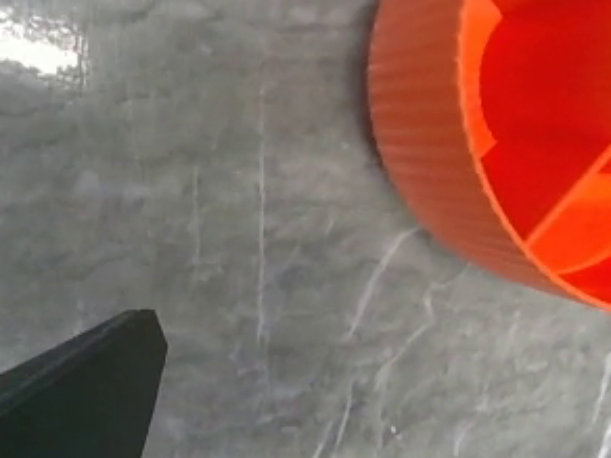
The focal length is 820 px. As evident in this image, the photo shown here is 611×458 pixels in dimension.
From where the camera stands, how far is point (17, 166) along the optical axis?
265 millimetres

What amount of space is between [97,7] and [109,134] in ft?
0.129

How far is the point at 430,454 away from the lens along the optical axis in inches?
13.03

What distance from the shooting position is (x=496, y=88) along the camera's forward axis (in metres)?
0.277

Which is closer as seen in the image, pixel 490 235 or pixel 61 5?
pixel 490 235

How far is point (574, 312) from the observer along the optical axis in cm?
34.6

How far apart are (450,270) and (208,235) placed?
0.320 ft

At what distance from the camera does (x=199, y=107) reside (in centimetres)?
28.0

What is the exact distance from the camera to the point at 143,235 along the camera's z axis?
0.281 meters

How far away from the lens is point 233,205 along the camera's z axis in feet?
0.948

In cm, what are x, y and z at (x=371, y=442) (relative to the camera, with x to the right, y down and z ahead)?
(2.6, 8.4, 32.1)

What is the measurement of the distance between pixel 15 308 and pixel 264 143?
3.75 inches

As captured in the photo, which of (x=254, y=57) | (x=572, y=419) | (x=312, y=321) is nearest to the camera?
(x=254, y=57)

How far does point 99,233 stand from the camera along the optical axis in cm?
27.6

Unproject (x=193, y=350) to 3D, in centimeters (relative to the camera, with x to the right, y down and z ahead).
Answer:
(-3.8, 4.2, 29.2)

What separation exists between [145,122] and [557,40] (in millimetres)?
134

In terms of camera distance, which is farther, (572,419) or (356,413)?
(572,419)

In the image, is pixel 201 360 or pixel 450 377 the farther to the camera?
pixel 450 377

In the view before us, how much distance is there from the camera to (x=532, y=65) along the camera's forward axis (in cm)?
25.5

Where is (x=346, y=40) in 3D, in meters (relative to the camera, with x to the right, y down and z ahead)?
(0.015, -0.067, 0.294)

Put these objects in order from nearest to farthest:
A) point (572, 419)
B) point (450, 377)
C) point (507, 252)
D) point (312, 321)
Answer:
point (507, 252) < point (312, 321) < point (450, 377) < point (572, 419)

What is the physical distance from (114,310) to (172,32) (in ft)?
0.304

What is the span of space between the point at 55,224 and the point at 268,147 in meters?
0.073
